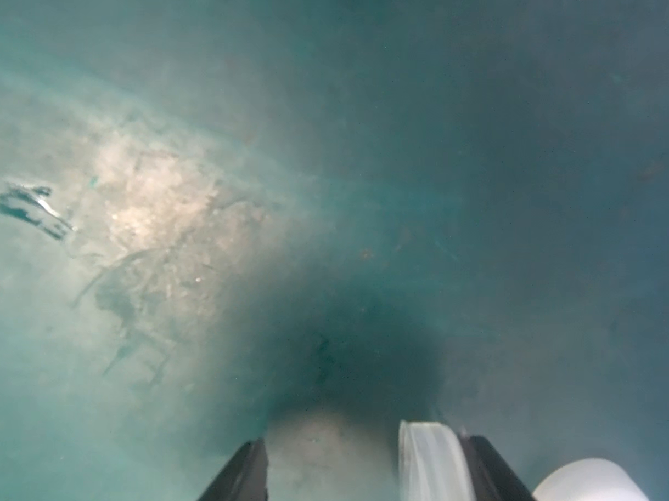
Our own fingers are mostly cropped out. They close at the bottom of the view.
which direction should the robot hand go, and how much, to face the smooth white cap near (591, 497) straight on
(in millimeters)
right: 71 millimetres and down: 24 millimetres
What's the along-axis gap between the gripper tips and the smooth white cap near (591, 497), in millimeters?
8 millimetres
